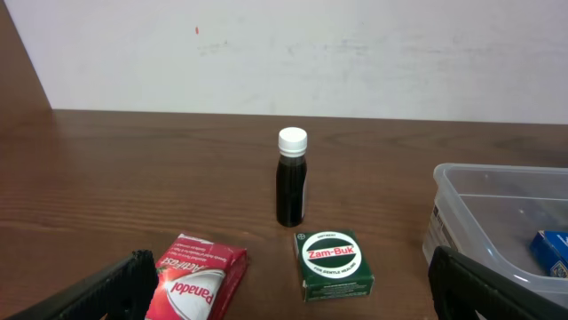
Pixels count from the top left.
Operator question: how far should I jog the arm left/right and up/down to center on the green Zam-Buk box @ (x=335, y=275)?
4.5 cm to the right and 13.3 cm down
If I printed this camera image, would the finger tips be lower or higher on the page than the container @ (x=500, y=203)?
lower
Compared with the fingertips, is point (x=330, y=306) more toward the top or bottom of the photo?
bottom
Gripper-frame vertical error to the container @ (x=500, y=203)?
9.0 cm down
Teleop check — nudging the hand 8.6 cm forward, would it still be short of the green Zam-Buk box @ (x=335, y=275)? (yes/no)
yes
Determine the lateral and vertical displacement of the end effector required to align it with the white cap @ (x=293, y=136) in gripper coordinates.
0.8 cm to the right and 3.4 cm down
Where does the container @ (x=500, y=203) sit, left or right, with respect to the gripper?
right
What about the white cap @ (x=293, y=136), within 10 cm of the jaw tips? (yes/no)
no
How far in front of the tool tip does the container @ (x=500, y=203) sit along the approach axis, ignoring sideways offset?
16.6 cm
